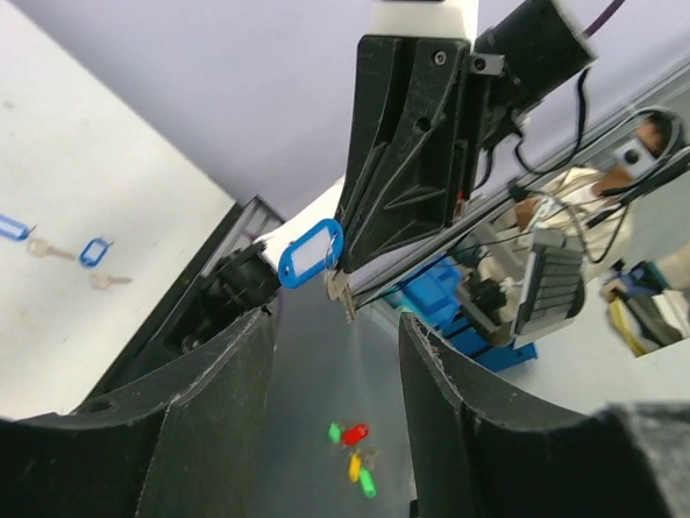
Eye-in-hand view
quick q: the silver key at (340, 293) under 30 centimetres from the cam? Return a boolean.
true

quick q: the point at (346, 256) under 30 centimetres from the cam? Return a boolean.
true

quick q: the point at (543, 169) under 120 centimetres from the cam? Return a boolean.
true

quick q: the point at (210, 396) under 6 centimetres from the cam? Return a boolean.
false

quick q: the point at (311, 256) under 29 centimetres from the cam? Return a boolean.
true

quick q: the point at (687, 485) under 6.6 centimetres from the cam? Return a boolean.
true

